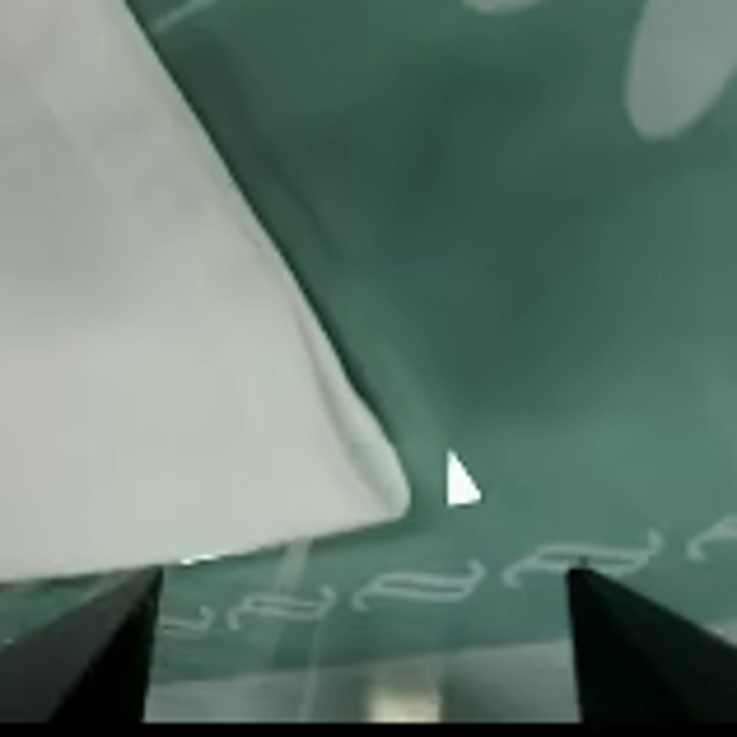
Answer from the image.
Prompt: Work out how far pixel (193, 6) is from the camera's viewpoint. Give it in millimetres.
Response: I'd say 175 millimetres.

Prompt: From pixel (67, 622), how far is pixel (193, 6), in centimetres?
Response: I get 10.1 centimetres.

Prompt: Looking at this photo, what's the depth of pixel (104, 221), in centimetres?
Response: I'd say 20.3 centimetres.

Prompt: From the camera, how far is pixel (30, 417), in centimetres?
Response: Its depth is about 23.9 centimetres.

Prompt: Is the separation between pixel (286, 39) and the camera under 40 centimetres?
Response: yes

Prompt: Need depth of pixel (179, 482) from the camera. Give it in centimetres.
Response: Roughly 23.4 centimetres.

